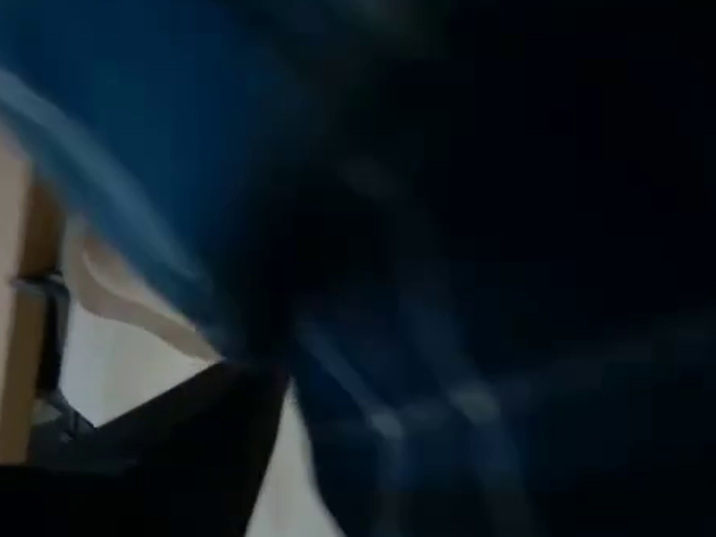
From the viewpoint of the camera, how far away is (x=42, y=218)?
17.02 inches

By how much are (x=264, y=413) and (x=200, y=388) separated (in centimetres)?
2.1

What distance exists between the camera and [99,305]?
0.306 meters

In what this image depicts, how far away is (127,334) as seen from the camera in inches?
11.48

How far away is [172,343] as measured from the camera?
0.262m

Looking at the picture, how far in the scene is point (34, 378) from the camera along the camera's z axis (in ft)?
1.522

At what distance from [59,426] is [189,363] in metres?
0.266

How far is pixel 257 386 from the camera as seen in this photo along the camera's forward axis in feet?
0.310

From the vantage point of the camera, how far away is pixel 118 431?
2.66 inches

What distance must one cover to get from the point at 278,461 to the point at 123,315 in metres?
0.123

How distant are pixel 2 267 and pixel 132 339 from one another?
240 millimetres

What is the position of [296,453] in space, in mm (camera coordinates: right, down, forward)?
(-27, 83, 233)

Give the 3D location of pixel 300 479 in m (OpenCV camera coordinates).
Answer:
(-0.025, 0.094, 0.231)

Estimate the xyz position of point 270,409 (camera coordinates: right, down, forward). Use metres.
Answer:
(-0.017, 0.027, 0.102)

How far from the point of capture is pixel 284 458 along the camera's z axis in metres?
0.236

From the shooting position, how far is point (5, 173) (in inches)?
17.82
